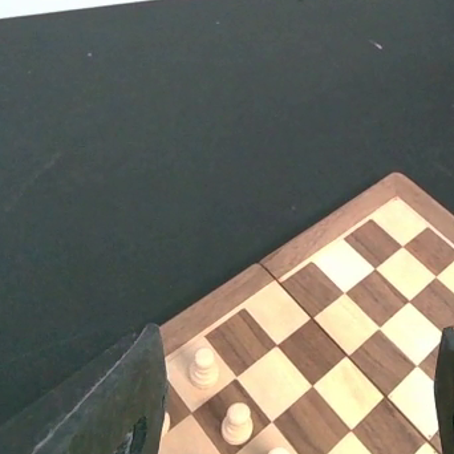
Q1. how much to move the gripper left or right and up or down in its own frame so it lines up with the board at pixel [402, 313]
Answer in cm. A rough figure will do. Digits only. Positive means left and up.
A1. [-6, -14]

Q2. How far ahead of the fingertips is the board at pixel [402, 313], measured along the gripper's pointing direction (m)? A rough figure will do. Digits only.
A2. 0.19

